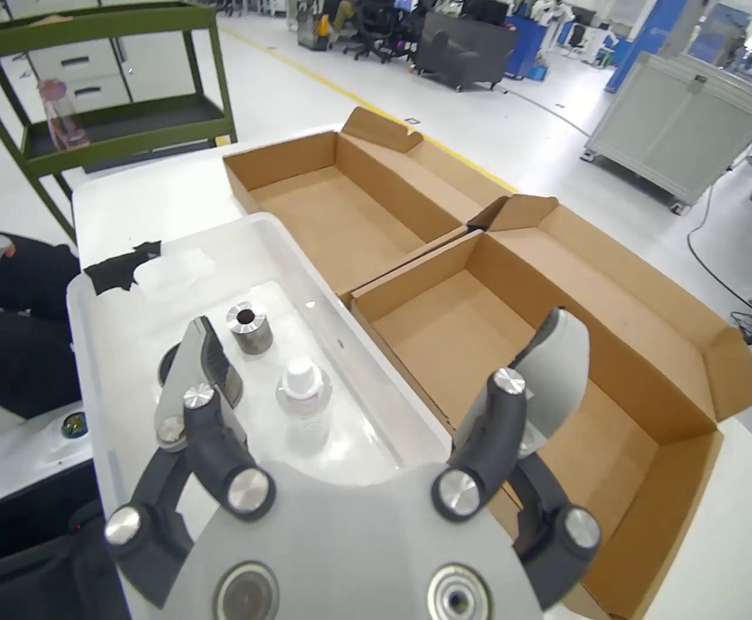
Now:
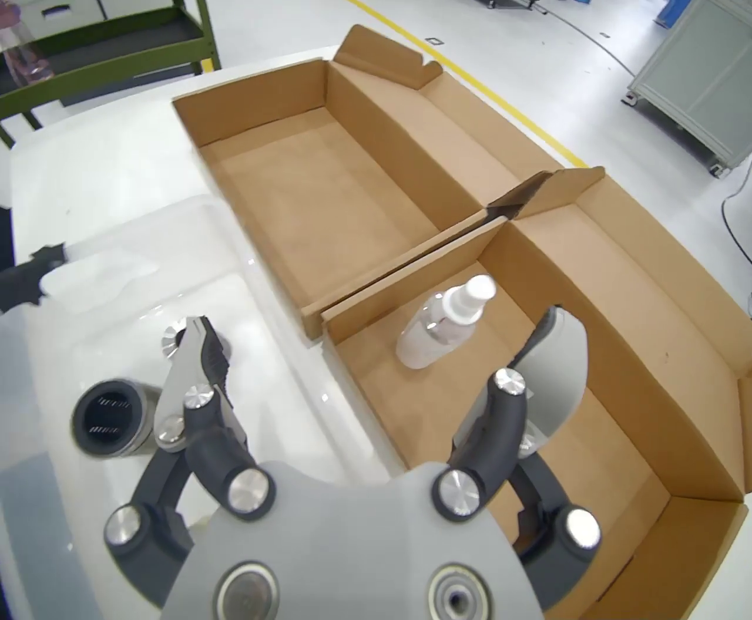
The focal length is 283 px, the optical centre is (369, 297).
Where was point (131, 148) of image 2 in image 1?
[181, 194]
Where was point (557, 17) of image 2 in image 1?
[517, 94]
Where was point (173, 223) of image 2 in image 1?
[237, 233]
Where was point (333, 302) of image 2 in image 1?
[358, 286]
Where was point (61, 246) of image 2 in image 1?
[159, 243]
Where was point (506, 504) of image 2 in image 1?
hidden
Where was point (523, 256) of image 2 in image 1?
[498, 257]
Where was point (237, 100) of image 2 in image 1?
[271, 159]
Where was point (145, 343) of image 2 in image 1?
hidden
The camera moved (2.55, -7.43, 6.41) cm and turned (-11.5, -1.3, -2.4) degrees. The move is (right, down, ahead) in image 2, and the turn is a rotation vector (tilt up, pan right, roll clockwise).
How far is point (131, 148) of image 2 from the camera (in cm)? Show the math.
Match in image 1: (181, 194)
Lens distortion: too large to triangulate
Estimated depth ≈ 36.2 cm
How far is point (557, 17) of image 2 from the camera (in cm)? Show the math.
Match in image 1: (517, 94)
Lens distortion: too large to triangulate
Estimated depth ≈ 240.6 cm
